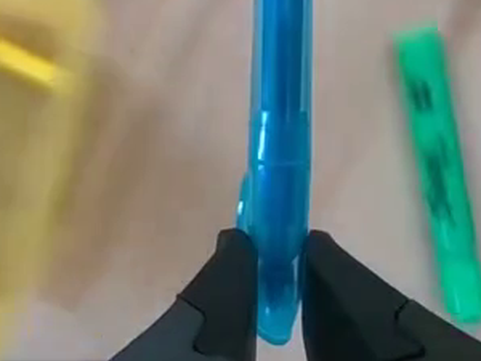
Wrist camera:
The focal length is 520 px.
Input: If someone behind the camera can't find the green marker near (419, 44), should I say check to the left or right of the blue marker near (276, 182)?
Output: right
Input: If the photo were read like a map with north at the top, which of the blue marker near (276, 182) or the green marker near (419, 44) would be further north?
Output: the green marker
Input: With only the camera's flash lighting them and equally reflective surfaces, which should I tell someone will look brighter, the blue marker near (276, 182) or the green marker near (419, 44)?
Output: the blue marker
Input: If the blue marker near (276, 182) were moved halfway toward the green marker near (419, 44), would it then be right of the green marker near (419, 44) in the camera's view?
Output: no
